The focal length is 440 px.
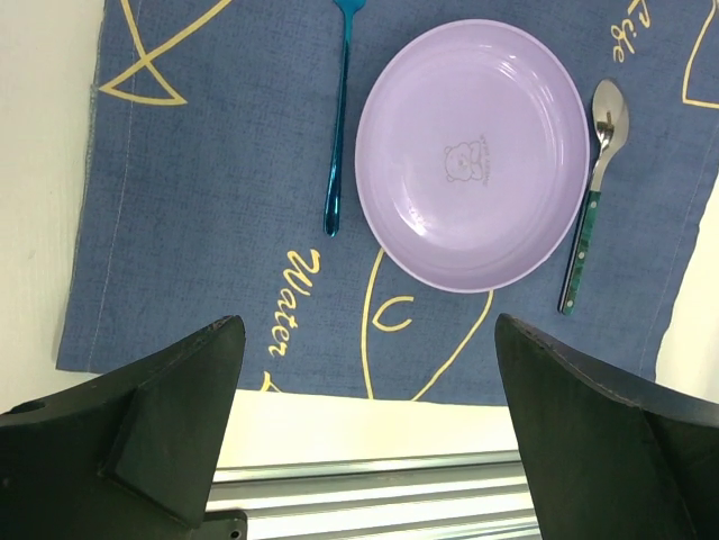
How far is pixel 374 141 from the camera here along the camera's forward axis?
319 millimetres

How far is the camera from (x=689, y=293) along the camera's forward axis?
457 millimetres

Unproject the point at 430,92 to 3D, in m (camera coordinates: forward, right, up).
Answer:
(0.327, 0.049, 0.133)

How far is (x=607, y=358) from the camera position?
1.438 feet

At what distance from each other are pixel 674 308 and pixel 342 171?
1.257 ft

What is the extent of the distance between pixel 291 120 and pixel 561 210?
0.234 metres

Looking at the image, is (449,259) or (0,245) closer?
(0,245)

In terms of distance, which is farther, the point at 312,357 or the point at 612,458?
the point at 312,357

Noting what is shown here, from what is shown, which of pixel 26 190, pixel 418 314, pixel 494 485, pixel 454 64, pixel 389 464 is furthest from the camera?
pixel 494 485

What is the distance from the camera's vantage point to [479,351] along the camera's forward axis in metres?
0.392

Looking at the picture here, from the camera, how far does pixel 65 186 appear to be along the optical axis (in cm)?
27.7

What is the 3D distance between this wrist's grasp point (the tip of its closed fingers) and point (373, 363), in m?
0.222

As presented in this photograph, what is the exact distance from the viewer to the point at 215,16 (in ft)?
0.921

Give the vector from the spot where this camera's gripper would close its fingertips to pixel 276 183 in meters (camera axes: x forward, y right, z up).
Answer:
(0.161, -0.063, 0.080)

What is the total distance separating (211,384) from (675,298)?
491 mm

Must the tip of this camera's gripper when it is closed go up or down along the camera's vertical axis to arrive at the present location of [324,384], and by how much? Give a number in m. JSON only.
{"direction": "down", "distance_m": 0.072}

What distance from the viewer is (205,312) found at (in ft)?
1.032

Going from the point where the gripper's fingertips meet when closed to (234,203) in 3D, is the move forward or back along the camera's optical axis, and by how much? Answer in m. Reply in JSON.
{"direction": "forward", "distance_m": 0.156}

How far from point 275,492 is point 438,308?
0.672 ft

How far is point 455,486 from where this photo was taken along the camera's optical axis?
0.418 m

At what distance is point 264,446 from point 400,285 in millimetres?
170

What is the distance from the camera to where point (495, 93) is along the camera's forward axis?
34.3 cm

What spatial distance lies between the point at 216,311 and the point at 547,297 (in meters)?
0.288

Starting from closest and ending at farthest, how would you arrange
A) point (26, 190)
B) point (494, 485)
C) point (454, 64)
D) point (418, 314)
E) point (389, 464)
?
point (26, 190) → point (454, 64) → point (418, 314) → point (389, 464) → point (494, 485)

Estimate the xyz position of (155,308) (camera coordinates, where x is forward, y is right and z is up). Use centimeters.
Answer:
(30.4, -14.6, -2.6)

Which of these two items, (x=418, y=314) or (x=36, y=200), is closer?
(x=36, y=200)

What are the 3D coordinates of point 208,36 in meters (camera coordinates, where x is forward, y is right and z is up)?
(0.282, -0.102, 0.152)
